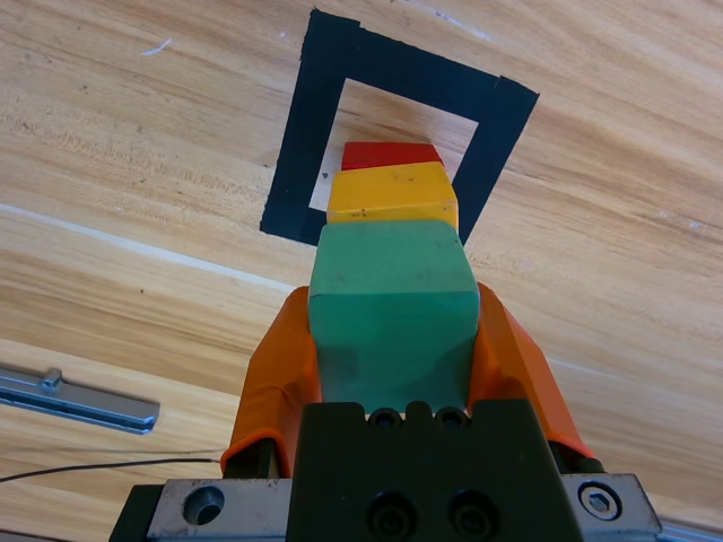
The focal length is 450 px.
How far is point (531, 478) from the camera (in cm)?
6.6
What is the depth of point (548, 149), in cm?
20.5
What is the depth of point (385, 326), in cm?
11.3
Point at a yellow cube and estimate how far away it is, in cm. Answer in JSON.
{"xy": [410, 191], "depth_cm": 14.4}
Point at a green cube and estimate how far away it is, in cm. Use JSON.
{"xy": [392, 293], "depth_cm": 10.8}
